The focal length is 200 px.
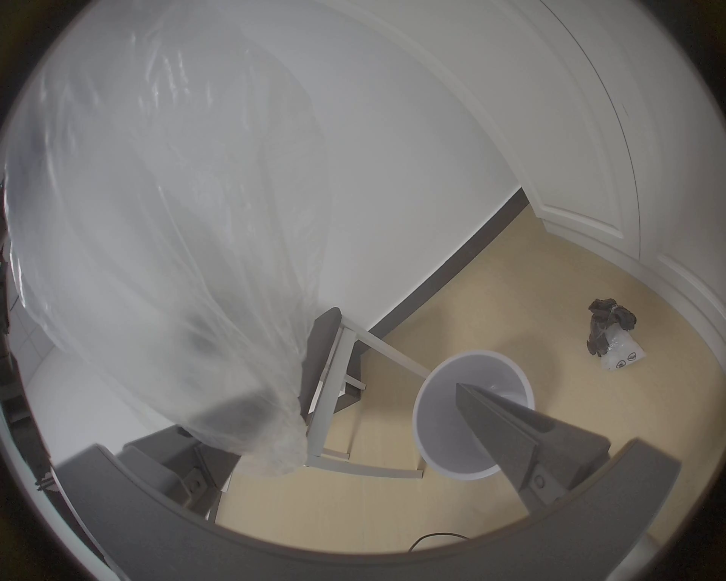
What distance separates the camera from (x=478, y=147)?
586 mm

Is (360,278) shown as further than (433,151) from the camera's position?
Yes

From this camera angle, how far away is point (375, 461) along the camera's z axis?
1.878 feet

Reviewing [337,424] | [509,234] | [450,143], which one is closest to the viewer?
[450,143]

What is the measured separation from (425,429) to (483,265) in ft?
2.239

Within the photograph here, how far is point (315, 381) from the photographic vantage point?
1.212 ft

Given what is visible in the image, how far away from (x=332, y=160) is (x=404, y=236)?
402mm

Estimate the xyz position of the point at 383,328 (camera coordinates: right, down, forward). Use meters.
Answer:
(0.109, 0.190, 1.004)

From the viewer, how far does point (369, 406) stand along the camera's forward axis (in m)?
0.787

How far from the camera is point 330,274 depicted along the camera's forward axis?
2.801 feet

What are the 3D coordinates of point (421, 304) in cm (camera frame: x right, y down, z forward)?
(28.5, 6.5, 93.7)

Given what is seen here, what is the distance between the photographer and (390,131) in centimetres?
57.4

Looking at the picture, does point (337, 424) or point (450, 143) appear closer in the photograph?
point (450, 143)

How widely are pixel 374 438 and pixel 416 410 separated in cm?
45.1

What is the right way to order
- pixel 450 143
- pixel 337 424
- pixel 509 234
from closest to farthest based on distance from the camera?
1. pixel 450 143
2. pixel 509 234
3. pixel 337 424

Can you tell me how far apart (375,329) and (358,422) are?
1.497 ft

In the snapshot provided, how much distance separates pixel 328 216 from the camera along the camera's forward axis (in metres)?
0.729

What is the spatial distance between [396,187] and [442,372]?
638 millimetres

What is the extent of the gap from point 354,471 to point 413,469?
0.862 ft

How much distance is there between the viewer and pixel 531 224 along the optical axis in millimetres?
619

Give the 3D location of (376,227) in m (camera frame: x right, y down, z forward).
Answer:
(0.055, -0.254, 0.757)

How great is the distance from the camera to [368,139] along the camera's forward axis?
23.17 inches

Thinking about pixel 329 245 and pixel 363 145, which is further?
pixel 329 245
